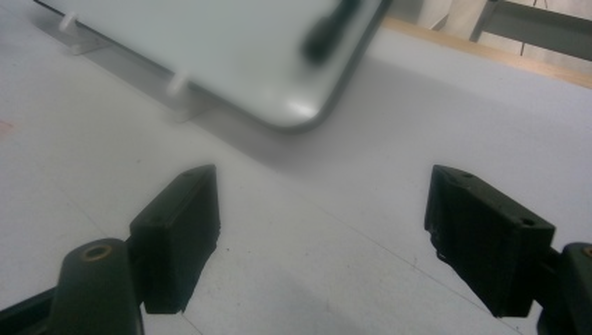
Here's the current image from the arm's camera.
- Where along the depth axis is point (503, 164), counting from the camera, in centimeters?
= 23.2
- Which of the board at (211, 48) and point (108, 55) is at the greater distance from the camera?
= point (108, 55)
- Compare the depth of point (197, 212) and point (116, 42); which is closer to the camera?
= point (197, 212)
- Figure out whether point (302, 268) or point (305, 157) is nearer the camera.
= point (302, 268)
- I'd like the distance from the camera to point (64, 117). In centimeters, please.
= 24.0
